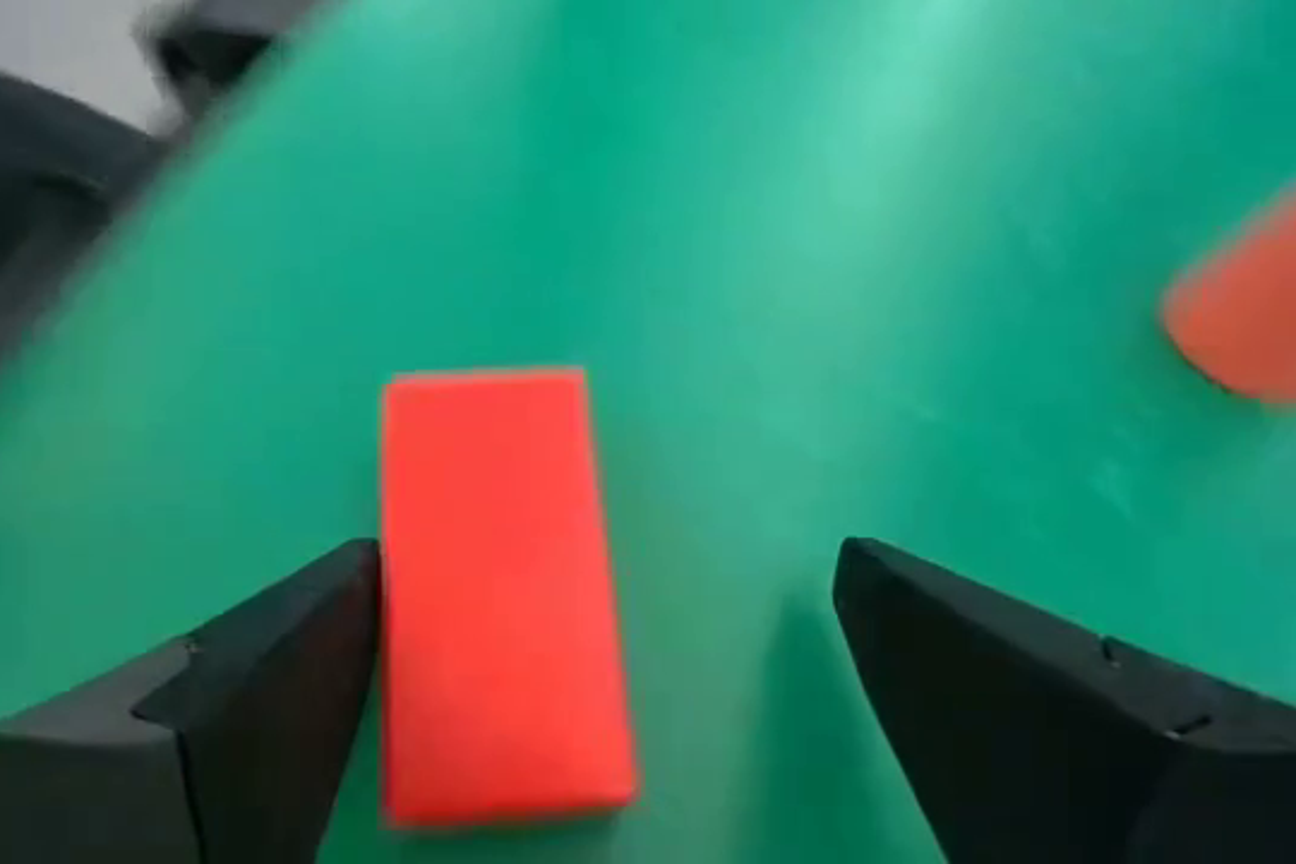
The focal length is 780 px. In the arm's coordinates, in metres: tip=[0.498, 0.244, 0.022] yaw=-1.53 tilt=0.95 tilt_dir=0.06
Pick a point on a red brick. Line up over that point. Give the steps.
Red brick: pixel (493, 589)
Spot straight below the gripper: (612, 567)
Offset right in the image ≈ -0.016 m
Offset up in the image ≈ -0.007 m
Image right, in the arm's axes = (cos(yaw), sin(yaw)) = (cos(-1.53), sin(-1.53)) = (0.041, -0.999)
Image up, in the arm's axes = (-sin(yaw), cos(yaw)) = (0.999, 0.041)
Move = offset right × image right + offset up × image up = -0.016 × (0.041, -0.999) + (-0.007) × (0.999, 0.041) = (-0.008, 0.016) m
Goal = tip + move = (0.498, 0.244) + (-0.008, 0.016) = (0.490, 0.260) m
Length of the move = √((-0.008)² + 0.016²) = 0.018 m
Already lined up (within 0.02 m)? 0.018 < 0.02, so yes
